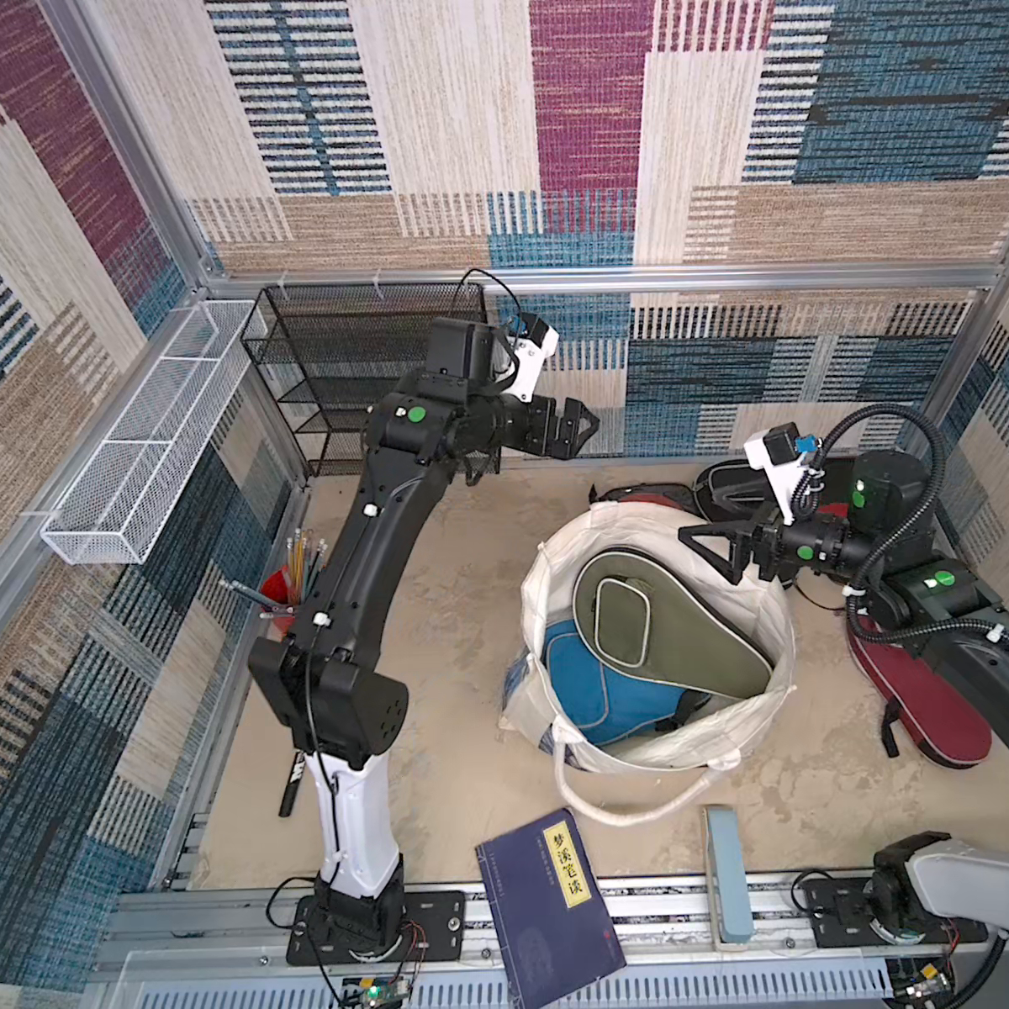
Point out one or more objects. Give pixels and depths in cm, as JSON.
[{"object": "blue paddle cover", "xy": [608, 705], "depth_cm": 87.9}, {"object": "olive green paddle cover", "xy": [640, 620], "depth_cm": 83.2}, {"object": "black paddle cover", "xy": [731, 490], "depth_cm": 72.2}, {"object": "white canvas tote bag", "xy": [704, 563], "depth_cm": 65.5}, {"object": "red ping pong paddle", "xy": [637, 498], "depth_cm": 115.2}, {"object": "black corrugated cable", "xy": [1001, 638], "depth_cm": 49.8}]
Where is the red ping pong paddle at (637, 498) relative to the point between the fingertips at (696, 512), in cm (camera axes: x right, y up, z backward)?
-2.6, 3.4, -44.8
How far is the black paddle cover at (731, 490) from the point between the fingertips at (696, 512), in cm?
5.2
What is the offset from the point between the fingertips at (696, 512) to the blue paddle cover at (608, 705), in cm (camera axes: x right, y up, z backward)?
-9.0, -26.3, -17.6
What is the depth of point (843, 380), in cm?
114.4
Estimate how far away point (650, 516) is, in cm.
82.3
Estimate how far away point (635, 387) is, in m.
1.15
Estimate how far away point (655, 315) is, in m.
1.04
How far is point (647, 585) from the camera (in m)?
0.81
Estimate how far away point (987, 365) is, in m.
1.03
